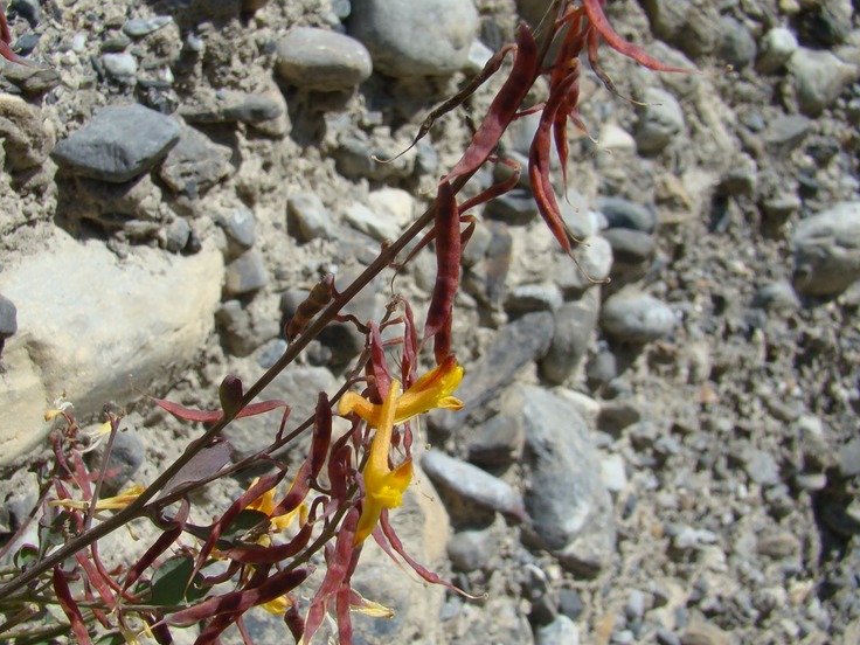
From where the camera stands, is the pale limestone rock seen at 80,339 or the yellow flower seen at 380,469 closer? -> The yellow flower.
